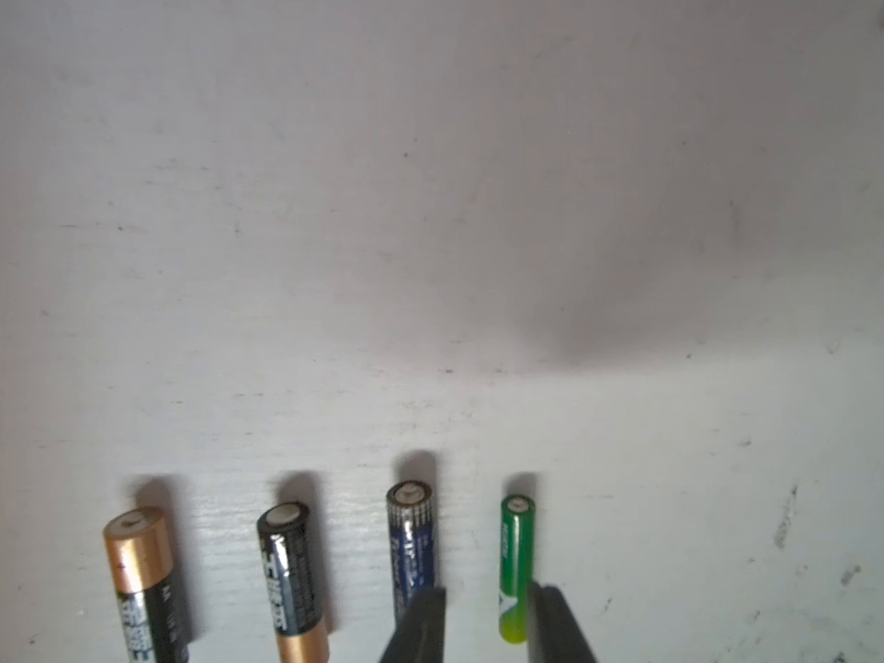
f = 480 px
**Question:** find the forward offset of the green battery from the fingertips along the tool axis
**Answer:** roughly 3.5 centimetres

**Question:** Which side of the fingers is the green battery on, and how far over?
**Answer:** right by 0.9 centimetres

